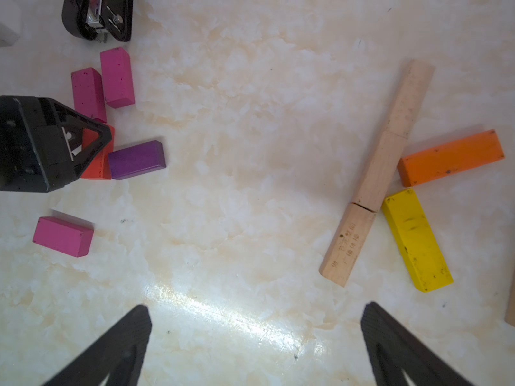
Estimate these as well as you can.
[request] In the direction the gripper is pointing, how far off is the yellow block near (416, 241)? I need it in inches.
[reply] 4.2 inches
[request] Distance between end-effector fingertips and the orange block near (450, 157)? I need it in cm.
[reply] 24.1 centimetres
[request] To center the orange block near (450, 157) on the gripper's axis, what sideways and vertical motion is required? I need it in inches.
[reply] right: 7.6 inches, then up: 0.9 inches
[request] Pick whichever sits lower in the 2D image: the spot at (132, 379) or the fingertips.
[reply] the spot at (132, 379)
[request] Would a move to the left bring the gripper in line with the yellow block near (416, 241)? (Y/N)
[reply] N
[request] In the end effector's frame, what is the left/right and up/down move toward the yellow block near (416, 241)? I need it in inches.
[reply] right: 6.2 inches, then down: 1.7 inches
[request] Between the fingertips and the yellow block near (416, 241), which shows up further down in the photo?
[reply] the fingertips
